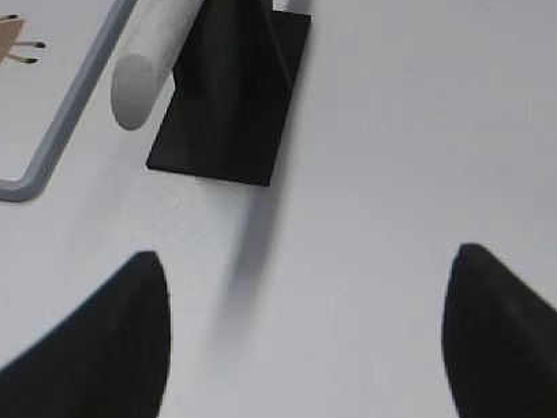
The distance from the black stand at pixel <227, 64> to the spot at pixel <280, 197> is 3.4 in.
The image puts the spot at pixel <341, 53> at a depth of 18.6 in.
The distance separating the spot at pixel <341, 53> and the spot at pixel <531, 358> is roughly 16.1 in.
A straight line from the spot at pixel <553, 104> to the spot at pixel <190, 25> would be 10.5 in long.
